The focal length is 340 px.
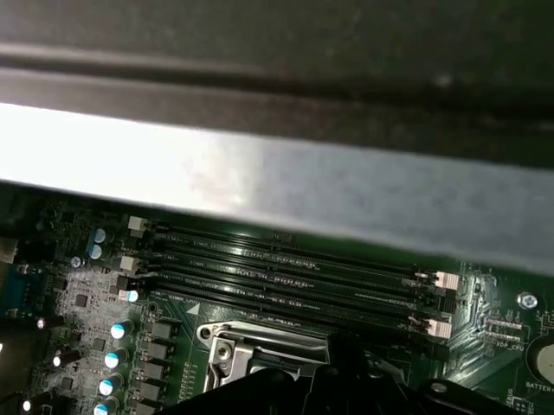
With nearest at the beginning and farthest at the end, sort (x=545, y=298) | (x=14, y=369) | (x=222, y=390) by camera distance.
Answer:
1. (x=222, y=390)
2. (x=545, y=298)
3. (x=14, y=369)

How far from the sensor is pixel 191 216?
0.599 ft

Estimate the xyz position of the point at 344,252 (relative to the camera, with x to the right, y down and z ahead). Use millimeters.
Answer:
(34, 18, 167)

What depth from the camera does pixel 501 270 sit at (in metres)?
0.16

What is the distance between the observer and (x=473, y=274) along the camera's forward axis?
0.16 meters

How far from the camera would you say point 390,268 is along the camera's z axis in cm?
16.2

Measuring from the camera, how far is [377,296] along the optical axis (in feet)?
0.53

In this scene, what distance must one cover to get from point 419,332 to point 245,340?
0.08 meters

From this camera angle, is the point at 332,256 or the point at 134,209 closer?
the point at 332,256

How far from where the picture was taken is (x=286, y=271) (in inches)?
6.73

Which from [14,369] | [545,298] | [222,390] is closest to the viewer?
[222,390]

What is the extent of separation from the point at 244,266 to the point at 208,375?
0.06 metres

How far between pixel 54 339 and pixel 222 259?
0.11 metres

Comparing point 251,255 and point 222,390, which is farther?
point 251,255

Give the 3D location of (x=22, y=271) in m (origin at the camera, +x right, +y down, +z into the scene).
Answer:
(-0.142, 0.032, 0.190)

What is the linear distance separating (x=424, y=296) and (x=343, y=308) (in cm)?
3.7

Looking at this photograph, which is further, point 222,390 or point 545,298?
point 545,298

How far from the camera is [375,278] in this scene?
163 mm

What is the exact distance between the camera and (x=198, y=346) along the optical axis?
0.573 ft

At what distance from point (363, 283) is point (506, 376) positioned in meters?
0.07

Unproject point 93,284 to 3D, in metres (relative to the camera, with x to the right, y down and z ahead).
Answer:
(-0.101, 0.039, 0.189)

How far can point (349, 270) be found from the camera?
166 mm

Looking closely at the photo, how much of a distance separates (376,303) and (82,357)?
15.9cm
